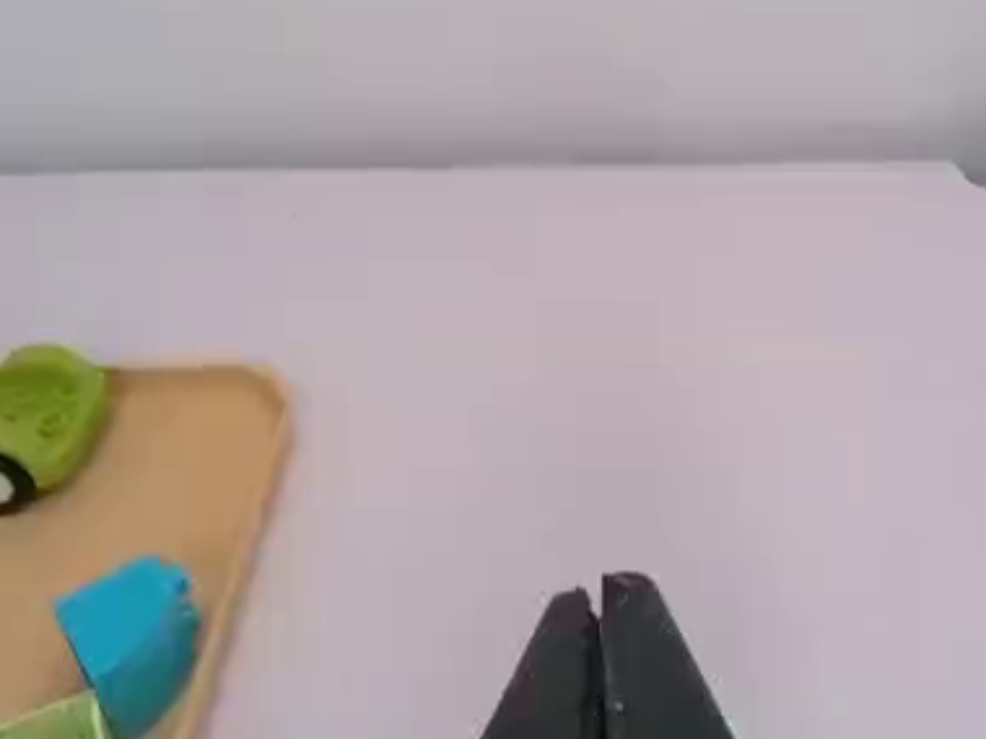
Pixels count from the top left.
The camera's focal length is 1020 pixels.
### What's the minimum gripper opening that fits around the blue block located at (x=128, y=623)? In centimeters, please. A rough figure will do.
roughly 3 cm

### Quick one: depth of the blue block located at (x=128, y=623)? In centimeters, please. A rough figure will do.
I'd estimate 27 cm.

